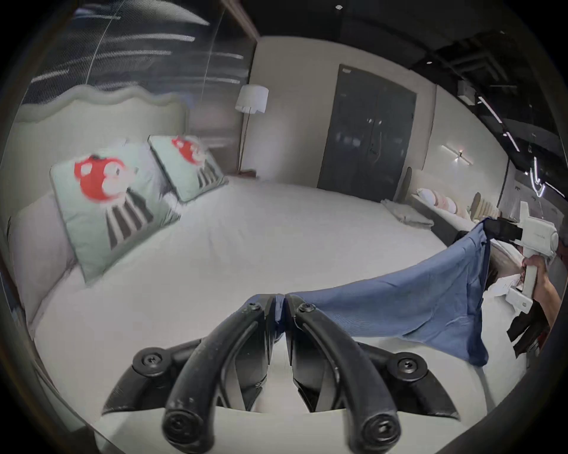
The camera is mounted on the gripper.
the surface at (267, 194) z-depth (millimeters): 918
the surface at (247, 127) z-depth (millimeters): 2379
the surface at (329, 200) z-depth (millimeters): 1002
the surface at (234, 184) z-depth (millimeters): 1019
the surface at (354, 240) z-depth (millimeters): 616
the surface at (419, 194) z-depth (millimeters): 2179
